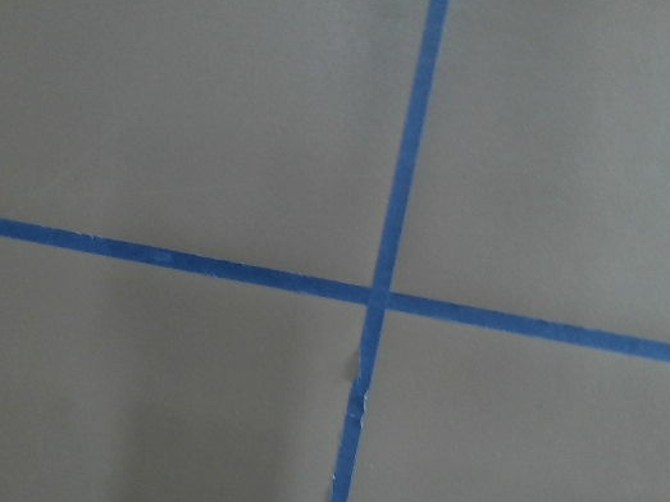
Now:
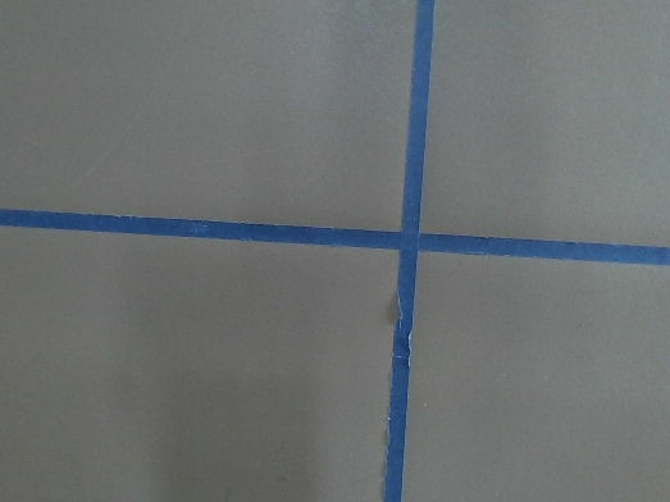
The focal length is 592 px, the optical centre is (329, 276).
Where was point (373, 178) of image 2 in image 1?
[349, 228]
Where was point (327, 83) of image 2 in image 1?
[314, 123]
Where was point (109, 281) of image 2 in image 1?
[62, 298]
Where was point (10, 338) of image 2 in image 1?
out of view
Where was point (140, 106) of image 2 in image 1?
[116, 121]
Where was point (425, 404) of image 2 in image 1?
[373, 467]
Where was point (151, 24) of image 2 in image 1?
[139, 36]
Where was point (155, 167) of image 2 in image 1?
[125, 186]
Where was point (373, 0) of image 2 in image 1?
[373, 43]
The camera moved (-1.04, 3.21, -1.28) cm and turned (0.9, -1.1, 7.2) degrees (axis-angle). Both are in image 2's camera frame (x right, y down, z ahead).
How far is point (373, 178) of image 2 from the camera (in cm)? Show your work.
In image 1: (349, 228)
Lens distortion: small
With the camera's turn undone = (349, 228) rotated by (-0.9, 1.1, -7.2) degrees = (355, 234)
Shift in y = 234 - 178 = 56 px
Pixels from centre = 234 - 276 = -42 px
Depth = (focal length * move down - pixels from centre * move ahead) / shift = (592 * 3.21 - (-42) * (-1.28)) / 56 = (1900.32 - 53.76) / 56 = 1846.56 / 56 = 33.0 cm
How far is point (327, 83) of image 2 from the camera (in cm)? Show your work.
In image 1: (314, 123)
Lens distortion: small
With the camera's turn undone = (314, 123) rotated by (-0.9, 1.1, -7.2) degrees = (307, 135)
Shift in y = 135 - 83 = 52 px
Pixels from centre = 135 - 276 = -141 px
Depth = (focal length * move down - pixels from centre * move ahead) / shift = (592 * 3.21 - (-141) * (-1.28)) / 52 = (1900.32 - 180.48) / 52 = 1719.84 / 52 = 33.1 cm
